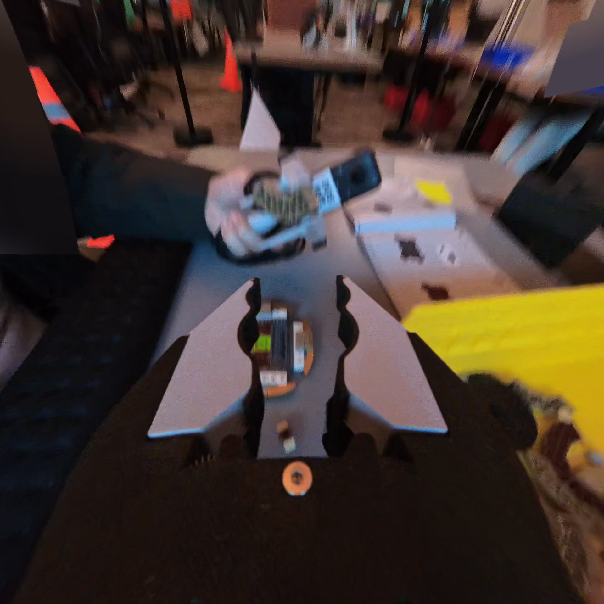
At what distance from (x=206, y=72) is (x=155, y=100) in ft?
6.254

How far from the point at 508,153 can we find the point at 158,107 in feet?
12.658

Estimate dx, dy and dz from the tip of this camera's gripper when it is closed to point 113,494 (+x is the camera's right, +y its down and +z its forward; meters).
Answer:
(-0.037, 0.052, -0.102)

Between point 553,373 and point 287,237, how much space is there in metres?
0.292

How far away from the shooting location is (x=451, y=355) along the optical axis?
208 mm

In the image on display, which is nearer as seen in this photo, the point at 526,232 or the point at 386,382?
the point at 386,382

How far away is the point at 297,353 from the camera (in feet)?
0.794

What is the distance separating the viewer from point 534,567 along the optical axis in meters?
0.042

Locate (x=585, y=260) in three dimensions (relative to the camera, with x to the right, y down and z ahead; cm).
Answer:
(42.7, -6.3, 38.2)

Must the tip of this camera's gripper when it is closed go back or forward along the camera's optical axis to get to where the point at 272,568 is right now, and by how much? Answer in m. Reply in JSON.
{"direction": "back", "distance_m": 0.114}

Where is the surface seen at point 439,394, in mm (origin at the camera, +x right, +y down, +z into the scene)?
(39, 26, 71)

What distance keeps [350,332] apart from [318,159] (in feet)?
1.977

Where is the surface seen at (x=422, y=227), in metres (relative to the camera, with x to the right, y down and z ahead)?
(0.202, -0.124, 0.424)

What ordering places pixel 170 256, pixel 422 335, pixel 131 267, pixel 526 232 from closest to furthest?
pixel 422 335 → pixel 131 267 → pixel 170 256 → pixel 526 232

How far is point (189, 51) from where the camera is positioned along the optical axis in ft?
15.811

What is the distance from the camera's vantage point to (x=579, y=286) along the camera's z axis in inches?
13.44

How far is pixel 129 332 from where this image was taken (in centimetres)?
23.7

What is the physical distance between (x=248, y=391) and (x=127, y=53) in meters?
3.888

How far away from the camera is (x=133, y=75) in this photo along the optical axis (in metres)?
2.730

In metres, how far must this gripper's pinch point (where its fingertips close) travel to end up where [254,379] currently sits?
0.087

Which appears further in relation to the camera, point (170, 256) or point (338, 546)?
point (170, 256)

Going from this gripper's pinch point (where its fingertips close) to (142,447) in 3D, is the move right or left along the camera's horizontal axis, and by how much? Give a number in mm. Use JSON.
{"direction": "left", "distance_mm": 36}

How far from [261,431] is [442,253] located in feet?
1.121

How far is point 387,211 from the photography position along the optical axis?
0.432 meters

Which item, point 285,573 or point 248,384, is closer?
point 285,573

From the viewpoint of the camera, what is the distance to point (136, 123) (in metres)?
2.792

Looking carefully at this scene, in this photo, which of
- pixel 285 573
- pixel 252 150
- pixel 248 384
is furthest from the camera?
pixel 252 150
